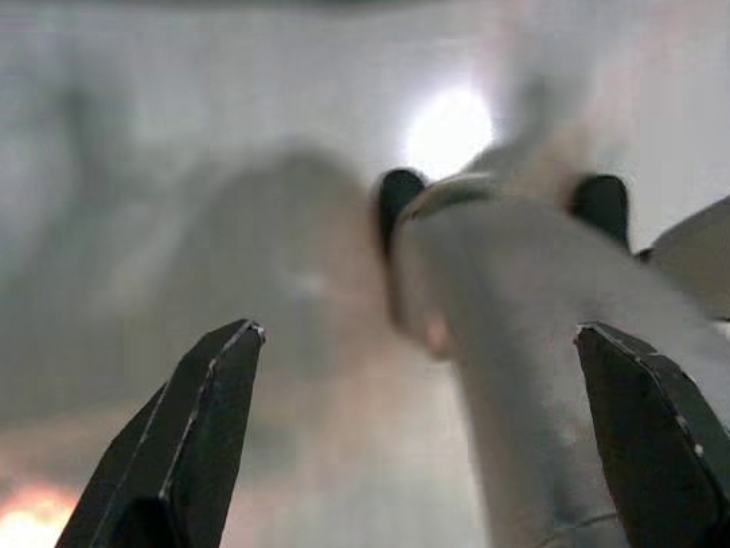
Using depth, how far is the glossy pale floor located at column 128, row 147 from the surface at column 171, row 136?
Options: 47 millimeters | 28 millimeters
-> 47 millimeters
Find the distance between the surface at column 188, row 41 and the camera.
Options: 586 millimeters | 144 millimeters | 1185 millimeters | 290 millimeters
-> 586 millimeters
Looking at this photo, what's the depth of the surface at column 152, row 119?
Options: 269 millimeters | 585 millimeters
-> 585 millimeters
